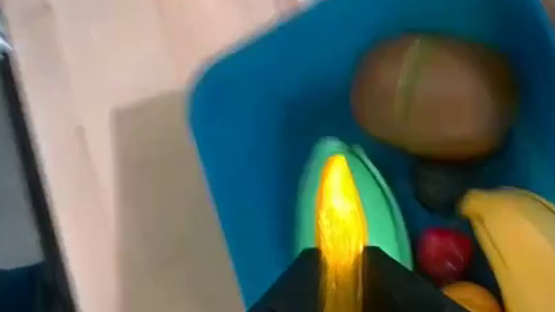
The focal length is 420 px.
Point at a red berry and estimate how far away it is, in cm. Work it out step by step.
Location: (441, 253)
Edge pixels: (445, 229), (445, 284)
Size in pixels = 284 − 229 = 55 px
Physical size ≈ 2.2 cm
Distance = focal length × physical size / size in pixels = 420 × 2.2 / 55 = 16.8 cm
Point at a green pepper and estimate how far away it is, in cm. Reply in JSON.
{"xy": [382, 224], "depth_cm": 16.7}
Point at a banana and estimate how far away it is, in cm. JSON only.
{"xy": [538, 264], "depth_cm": 14.7}
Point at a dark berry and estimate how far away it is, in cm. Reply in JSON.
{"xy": [440, 188], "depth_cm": 17.1}
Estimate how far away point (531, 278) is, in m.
0.15
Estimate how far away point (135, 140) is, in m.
0.28
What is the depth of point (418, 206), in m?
0.19
